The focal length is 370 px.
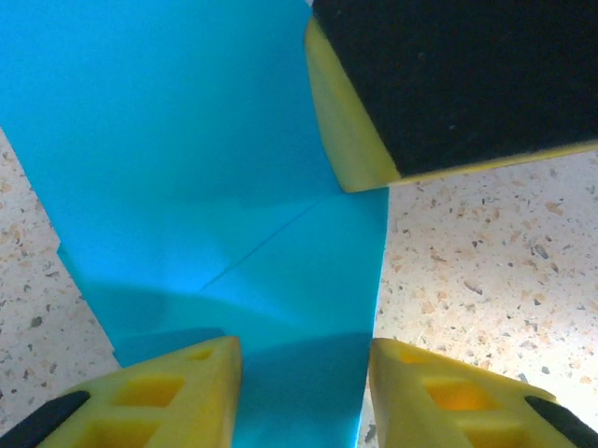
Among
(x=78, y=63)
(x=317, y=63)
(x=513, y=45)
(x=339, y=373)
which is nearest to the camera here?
(x=513, y=45)

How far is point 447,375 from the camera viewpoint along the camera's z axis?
0.232 ft

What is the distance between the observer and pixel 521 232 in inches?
4.78

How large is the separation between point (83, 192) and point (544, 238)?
15.2 centimetres

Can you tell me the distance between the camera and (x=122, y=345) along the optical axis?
0.107 m

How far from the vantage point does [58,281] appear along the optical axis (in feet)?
0.396

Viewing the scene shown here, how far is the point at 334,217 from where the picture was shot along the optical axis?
113mm

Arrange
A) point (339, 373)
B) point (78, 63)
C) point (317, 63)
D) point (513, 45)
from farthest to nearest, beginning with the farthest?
point (78, 63), point (339, 373), point (317, 63), point (513, 45)

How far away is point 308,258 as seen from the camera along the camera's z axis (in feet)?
0.364

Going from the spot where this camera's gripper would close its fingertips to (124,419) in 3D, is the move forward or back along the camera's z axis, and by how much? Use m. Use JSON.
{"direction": "back", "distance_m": 0.034}

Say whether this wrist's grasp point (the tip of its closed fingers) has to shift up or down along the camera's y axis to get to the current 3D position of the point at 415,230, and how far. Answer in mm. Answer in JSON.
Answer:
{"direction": "up", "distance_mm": 32}

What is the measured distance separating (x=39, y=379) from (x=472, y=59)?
0.461ft

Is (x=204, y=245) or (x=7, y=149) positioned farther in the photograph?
(x=7, y=149)

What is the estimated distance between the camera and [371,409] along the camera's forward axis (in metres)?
0.107

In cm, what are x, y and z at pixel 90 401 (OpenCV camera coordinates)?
(-3.6, 3.1, 6.2)

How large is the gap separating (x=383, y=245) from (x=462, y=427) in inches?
2.45

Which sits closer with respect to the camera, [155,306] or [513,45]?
[513,45]

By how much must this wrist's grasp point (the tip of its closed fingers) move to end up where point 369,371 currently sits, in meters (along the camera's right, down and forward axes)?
(0.017, 0.004, 0.001)

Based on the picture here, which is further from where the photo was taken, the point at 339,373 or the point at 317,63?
the point at 339,373

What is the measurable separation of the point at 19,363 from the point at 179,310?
56 millimetres

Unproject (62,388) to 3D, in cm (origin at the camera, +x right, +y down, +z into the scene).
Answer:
(-7.3, 5.1, 11.1)

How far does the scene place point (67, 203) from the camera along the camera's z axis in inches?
4.56

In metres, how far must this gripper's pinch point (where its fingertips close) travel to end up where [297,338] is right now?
0.012

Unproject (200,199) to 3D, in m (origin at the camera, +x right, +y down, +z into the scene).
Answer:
(-0.031, -0.008, 0.115)

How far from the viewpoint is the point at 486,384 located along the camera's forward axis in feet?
0.221

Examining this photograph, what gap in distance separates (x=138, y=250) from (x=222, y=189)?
0.032 m

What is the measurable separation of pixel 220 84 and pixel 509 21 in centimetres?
9.9
